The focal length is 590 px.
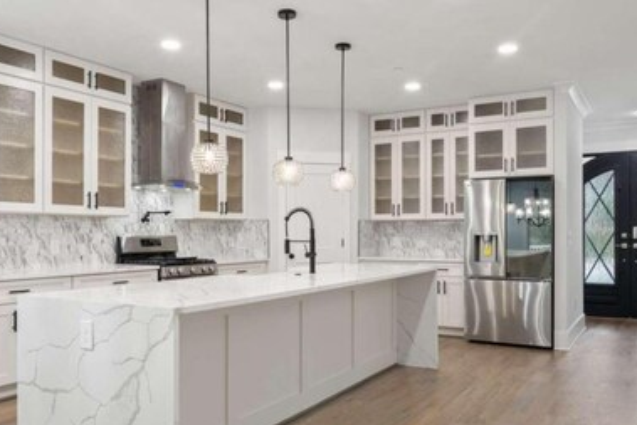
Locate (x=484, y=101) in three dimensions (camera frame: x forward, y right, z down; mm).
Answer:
(6433, 1816, -1207)

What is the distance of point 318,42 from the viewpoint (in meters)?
4.69

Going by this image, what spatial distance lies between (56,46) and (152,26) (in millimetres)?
985

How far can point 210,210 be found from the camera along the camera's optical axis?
21.0 feet

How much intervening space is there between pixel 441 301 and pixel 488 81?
2.52 meters

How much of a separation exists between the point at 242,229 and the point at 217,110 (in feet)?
4.76

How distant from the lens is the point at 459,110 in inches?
272

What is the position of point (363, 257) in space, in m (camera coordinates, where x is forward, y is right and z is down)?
(7.46, 0.58, 0.58)

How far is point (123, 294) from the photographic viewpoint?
108 inches

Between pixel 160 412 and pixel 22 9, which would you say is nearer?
pixel 160 412

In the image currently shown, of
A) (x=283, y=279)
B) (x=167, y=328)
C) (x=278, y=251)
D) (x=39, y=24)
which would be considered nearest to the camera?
(x=167, y=328)

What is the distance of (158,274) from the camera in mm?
5274

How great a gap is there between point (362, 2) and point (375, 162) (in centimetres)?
367

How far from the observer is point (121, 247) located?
558cm

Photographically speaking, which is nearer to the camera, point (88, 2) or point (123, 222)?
point (88, 2)

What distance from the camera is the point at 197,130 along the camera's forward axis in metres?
6.26

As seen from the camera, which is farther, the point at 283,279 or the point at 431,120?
the point at 431,120

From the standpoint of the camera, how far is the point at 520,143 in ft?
20.4

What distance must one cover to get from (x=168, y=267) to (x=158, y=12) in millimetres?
2301

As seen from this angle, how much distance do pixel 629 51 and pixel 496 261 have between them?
2.38 meters

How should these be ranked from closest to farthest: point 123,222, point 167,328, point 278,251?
point 167,328
point 123,222
point 278,251

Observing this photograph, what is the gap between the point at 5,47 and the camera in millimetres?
4504

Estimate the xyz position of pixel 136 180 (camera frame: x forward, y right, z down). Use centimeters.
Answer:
(580, -178, -31)
